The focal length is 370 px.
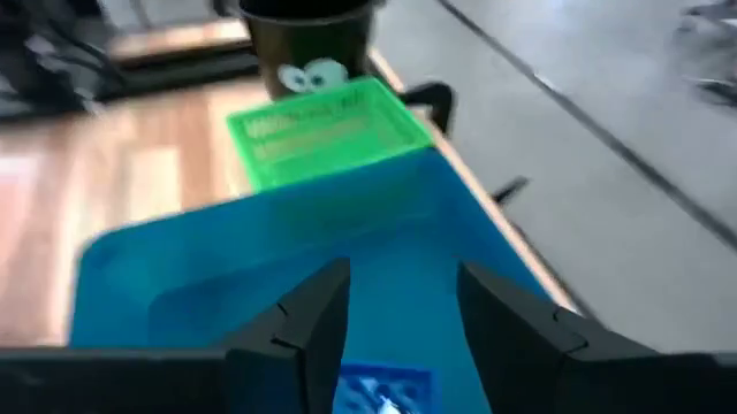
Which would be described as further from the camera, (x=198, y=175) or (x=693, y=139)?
(x=693, y=139)

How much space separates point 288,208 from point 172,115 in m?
0.243

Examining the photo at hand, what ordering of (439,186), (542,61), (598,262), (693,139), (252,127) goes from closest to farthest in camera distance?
(439,186), (252,127), (598,262), (693,139), (542,61)

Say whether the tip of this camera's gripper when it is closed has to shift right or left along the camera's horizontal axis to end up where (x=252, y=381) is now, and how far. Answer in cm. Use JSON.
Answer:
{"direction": "left", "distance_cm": 2.3}

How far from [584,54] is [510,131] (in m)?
1.001

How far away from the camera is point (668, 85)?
2.067 metres

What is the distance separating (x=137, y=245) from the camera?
9.79 inches

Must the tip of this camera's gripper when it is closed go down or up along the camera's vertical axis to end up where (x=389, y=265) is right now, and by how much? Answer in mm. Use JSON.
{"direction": "down", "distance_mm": 26}

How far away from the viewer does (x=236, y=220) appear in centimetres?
26.7

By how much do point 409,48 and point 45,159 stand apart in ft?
7.192

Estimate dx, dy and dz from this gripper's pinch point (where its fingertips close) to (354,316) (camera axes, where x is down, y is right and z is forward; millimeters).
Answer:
(60, -21, 165)

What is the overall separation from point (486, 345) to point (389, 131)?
30.6 centimetres

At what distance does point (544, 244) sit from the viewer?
53.63 inches

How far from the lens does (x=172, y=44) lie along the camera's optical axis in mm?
517

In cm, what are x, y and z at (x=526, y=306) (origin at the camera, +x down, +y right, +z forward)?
(1.9, 3.1, 7.4)

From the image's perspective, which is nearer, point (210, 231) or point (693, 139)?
point (210, 231)

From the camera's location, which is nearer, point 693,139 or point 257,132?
point 257,132

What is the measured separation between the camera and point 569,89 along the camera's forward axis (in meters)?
2.025

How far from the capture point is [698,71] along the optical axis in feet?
7.094

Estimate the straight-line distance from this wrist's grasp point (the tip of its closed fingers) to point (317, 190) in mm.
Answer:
179

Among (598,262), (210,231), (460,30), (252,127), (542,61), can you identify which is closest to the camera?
(210,231)

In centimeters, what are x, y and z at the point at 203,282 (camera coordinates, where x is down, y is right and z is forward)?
(5.6, -12.8, 28.9)

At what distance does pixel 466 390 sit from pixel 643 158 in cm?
188.8

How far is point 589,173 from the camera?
1610mm

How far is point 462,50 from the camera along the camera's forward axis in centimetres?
229.0

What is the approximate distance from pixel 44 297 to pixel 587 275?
4.672ft

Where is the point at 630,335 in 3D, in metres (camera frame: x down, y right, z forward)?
(0.388, 0.806, 1.145)
